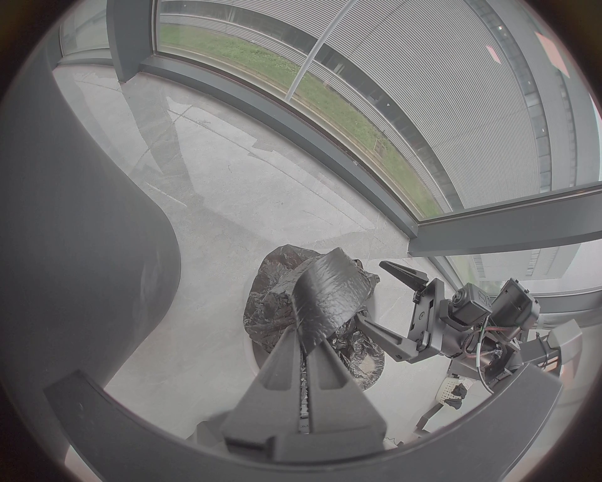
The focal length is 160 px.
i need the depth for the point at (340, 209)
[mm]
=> 539
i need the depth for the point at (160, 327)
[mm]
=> 287
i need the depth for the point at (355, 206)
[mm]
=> 573
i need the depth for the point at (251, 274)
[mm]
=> 401
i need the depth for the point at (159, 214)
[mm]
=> 236
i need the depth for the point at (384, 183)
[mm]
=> 587
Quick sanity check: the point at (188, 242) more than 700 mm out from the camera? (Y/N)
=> N.
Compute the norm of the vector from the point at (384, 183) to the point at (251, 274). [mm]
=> 585
